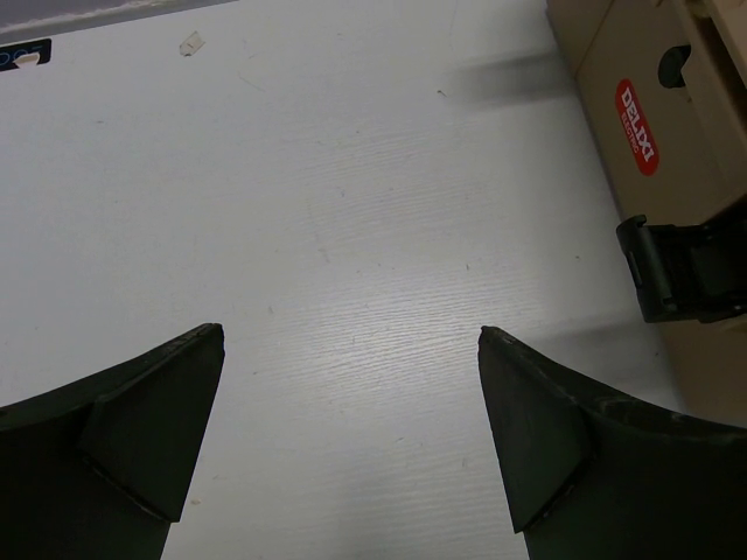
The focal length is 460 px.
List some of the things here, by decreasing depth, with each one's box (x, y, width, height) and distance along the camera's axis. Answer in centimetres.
1. brown cardboard box: [547, 0, 200, 425]; 28.0 cm
2. black plastic part: [657, 44, 34, 45]; 26.3 cm
3. black plastic part: [617, 215, 130, 108]; 22.5 cm

